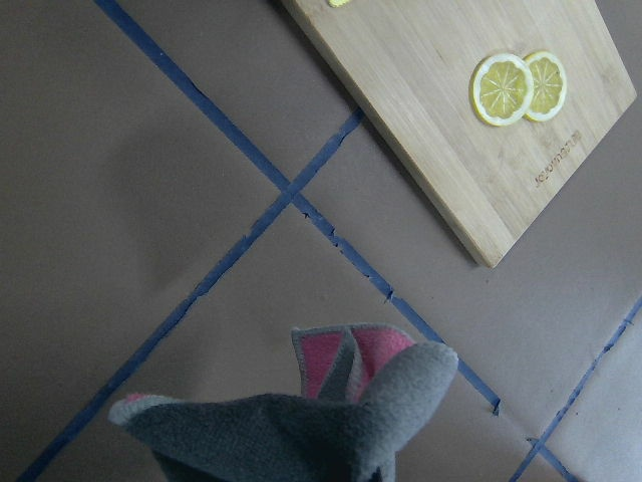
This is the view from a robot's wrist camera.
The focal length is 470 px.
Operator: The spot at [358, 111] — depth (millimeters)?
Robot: Relative to the camera, the spot at [358, 111] sits at a depth of 365 millimeters.
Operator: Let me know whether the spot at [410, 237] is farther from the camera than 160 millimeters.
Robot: Yes.
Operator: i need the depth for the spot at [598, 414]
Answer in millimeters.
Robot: The camera sees the spot at [598, 414] at a depth of 535 millimeters.
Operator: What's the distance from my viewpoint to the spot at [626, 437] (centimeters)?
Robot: Looking through the camera, the spot at [626, 437] is about 56.3 centimeters away.
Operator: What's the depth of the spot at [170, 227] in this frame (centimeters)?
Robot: The spot at [170, 227] has a depth from the camera of 32.3 centimeters.
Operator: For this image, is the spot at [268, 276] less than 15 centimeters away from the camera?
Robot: No.
